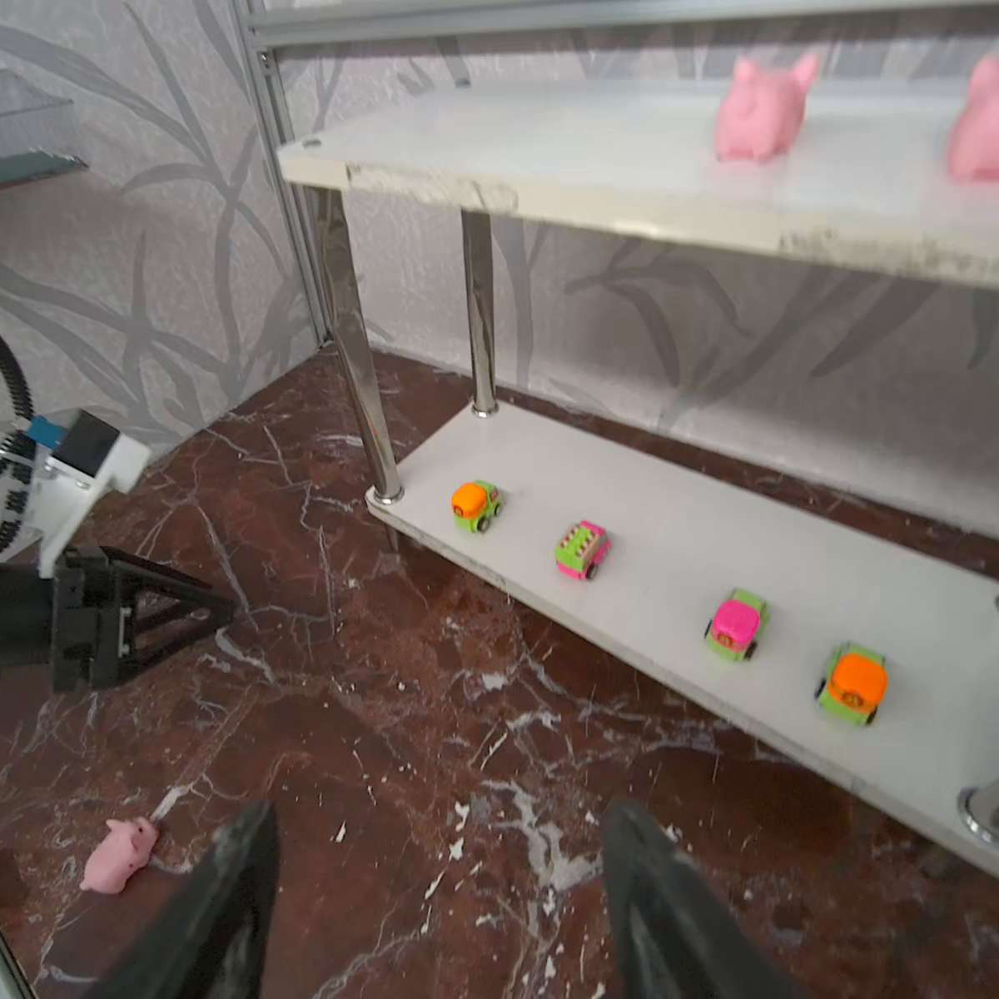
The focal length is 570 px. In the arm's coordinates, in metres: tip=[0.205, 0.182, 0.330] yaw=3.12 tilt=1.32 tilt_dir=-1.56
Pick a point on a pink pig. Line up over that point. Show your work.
Pink pig: at (117, 858)
Spot straight below the gripper: below the picture
Error right in the picture ~ -0.250 m
Error up in the picture ~ 0.104 m
Picture right, in the arm's axes = (cos(yaw), sin(yaw)) = (cos(3.12), sin(3.12)) = (-1.000, 0.022)
Picture up, in the arm's axes = (-sin(yaw), cos(yaw)) = (-0.022, -1.000)
Move = error right * picture right + error up * picture up = -0.250 * (-1.000, 0.022) + 0.104 * (-0.022, -1.000) = (0.248, -0.110) m
Target = tip + move = (0.205, 0.182) + (0.248, -0.110) = (0.453, 0.072) m
Distance to move = sqrt(0.248**2 + (-0.110)**2) = 0.271 m
Lined up before moving (within 0.02 m)? 0.271 >= 0.02, so no
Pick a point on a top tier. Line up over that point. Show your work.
Top tier: at (817, 202)
Spot straight below the gripper: below the picture
Error right in the picture ~ 0.144 m
Error up in the picture ~ 0.178 m
Picture right, in the arm's axes = (cos(yaw), sin(yaw)) = (cos(3.12), sin(3.12)) = (-1.000, 0.022)
Picture up, in the arm's axes = (-sin(yaw), cos(yaw)) = (-0.022, -1.000)
Move = error right * picture right + error up * picture up = 0.144 * (-1.000, 0.022) + 0.178 * (-0.022, -1.000) = (-0.148, -0.175) m
Target = tip + move = (0.205, 0.182) + (-0.148, -0.175) = (0.057, 0.007) m
Distance to move = sqrt((-0.148)**2 + (-0.175)**2) = 0.229 m
Lined up before moving (within 0.02 m)? 0.229 >= 0.02, so no
